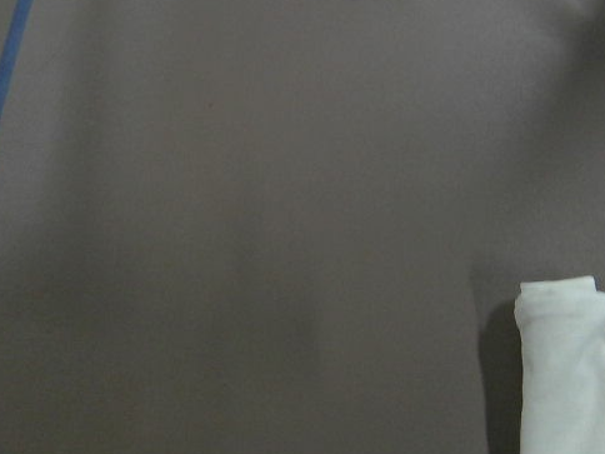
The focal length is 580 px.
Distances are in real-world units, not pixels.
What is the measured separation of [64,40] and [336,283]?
0.215 metres

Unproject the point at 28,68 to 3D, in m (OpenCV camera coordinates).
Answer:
(-0.157, -0.091, 0.332)

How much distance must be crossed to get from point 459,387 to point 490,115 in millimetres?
149

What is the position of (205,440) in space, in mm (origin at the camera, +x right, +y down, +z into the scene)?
(-42, 93, 255)

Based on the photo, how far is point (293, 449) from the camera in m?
0.254

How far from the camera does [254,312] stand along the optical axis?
0.277 m

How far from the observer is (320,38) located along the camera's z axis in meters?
0.341

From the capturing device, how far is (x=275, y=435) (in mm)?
256

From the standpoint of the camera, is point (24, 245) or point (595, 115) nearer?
point (24, 245)

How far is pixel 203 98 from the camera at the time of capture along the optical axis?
12.76 inches

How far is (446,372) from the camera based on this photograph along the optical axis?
0.267m

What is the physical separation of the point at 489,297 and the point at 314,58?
165mm

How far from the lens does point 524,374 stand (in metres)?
0.259

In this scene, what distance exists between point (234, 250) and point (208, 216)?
0.91 inches

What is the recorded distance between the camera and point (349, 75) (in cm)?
33.0

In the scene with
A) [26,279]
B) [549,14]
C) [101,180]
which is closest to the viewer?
[26,279]

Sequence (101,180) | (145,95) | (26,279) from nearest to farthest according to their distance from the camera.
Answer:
(26,279) < (101,180) < (145,95)

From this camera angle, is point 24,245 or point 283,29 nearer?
point 24,245

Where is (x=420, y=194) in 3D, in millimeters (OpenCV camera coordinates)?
(61, -17, 301)

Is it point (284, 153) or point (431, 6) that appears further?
point (431, 6)

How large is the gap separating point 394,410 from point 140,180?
0.170 m

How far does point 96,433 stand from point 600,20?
35.5 centimetres

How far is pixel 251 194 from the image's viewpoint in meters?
0.301
